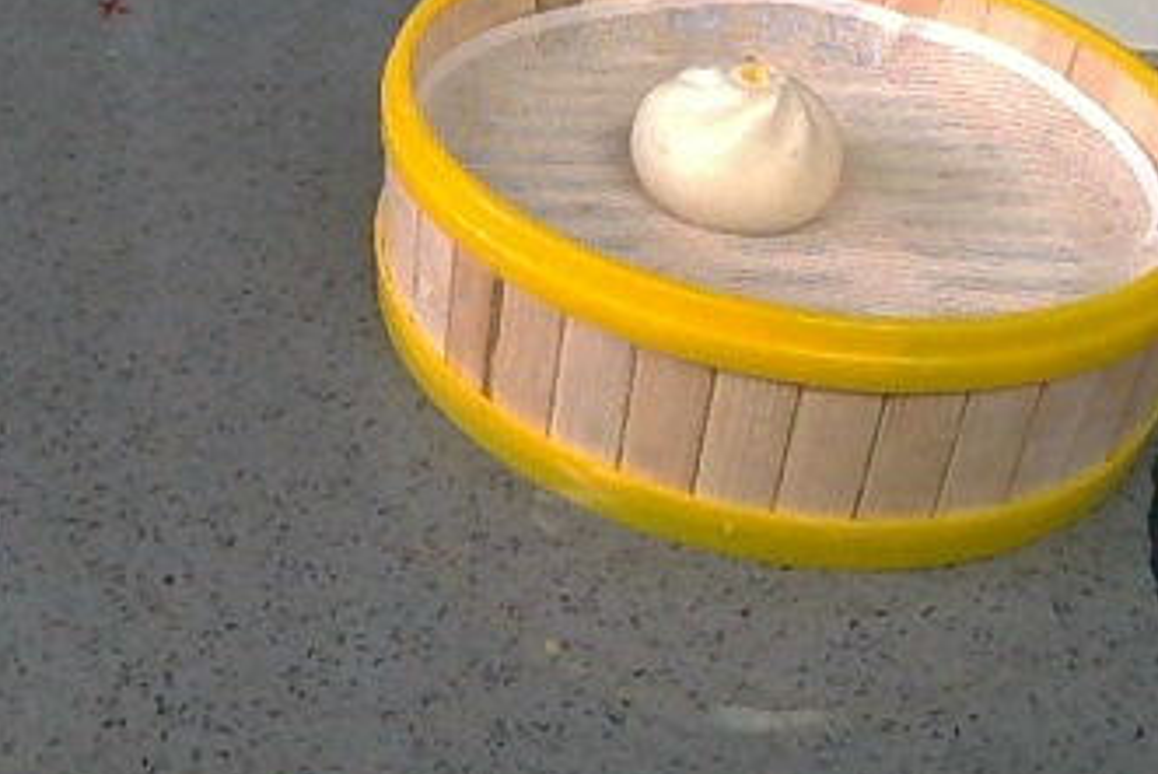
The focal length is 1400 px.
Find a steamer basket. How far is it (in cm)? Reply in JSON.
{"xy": [708, 418], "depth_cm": 29.8}
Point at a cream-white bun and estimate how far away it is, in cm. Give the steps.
Location: (732, 145)
Edges: (631, 147), (841, 147)
Size in pixels = 841 − 631 = 210 px
True size ≈ 5.6 cm
Depth = focal length × true size / size in pixels = 1400 × 5.6 / 210 = 37.3 cm
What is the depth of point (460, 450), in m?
0.341
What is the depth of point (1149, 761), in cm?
27.4
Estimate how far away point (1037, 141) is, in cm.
41.2
